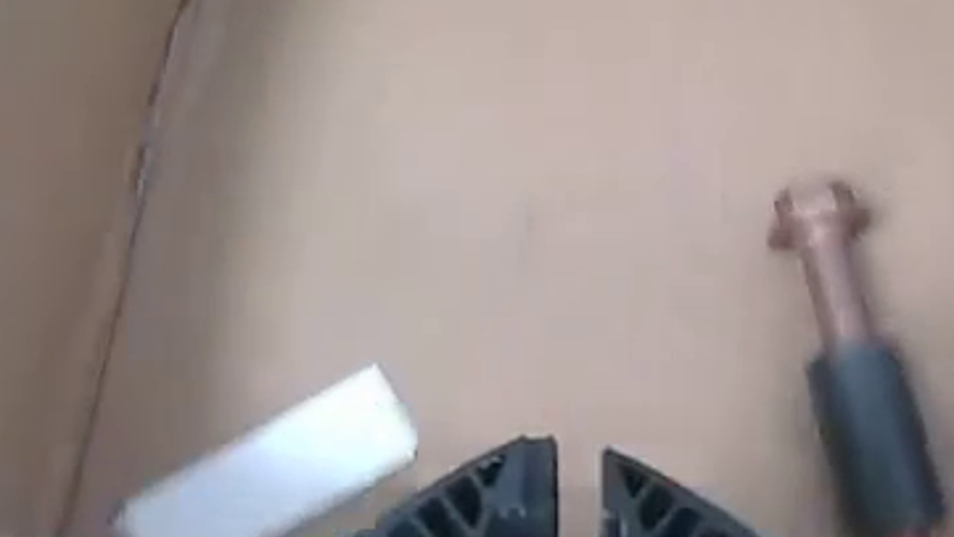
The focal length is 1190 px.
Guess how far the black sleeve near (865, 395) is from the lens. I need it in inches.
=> 8.4
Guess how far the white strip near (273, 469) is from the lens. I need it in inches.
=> 8.4
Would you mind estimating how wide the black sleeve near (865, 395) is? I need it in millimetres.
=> 18
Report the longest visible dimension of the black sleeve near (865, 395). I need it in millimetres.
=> 36
